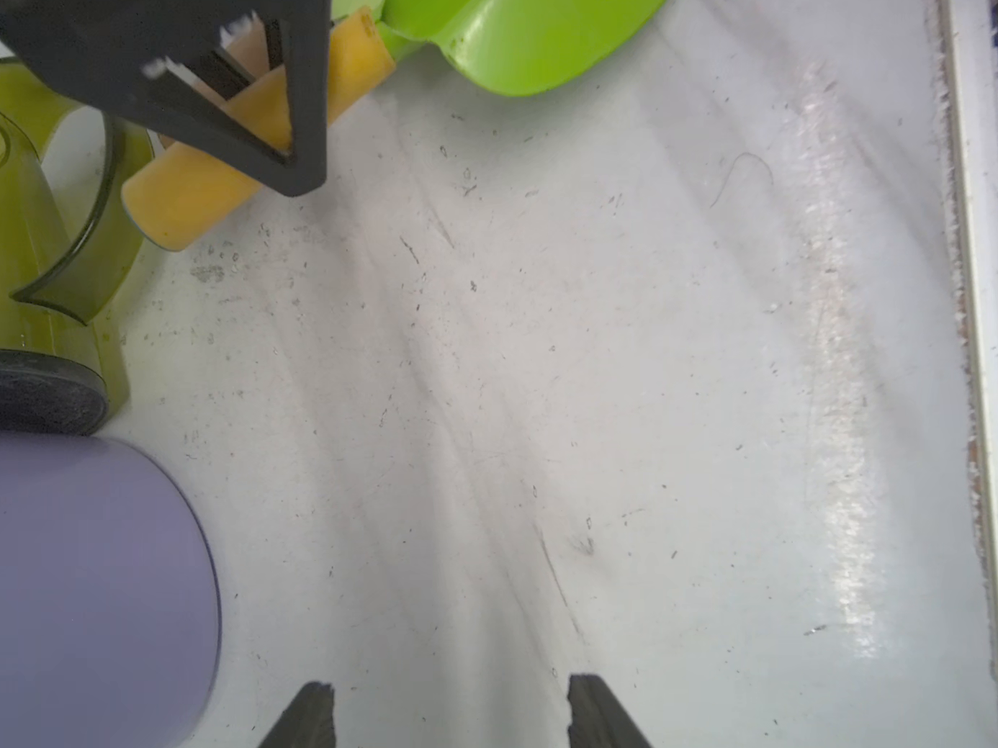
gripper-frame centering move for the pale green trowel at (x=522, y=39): right by 2.9 centimeters; up by 12.1 centimeters
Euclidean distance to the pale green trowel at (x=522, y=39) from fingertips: 17.8 centimeters
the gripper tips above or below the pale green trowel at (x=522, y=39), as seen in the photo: below
